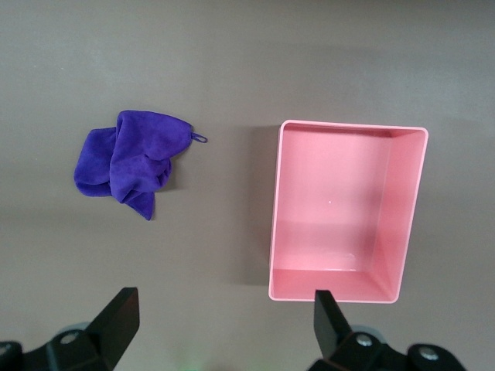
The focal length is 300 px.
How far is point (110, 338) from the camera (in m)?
0.12
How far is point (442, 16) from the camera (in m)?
0.53
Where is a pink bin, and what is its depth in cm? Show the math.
Location: (348, 177)
Opposite edges: (274, 208), (412, 218)
Size in the image = √((412 - 274)² + (218 - 208)²) = 138 px
Real size ≈ 25.0 cm
Depth = focal length × real size / size in the image = 300 × 25.0 / 138 = 54.3 cm
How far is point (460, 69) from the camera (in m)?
0.55
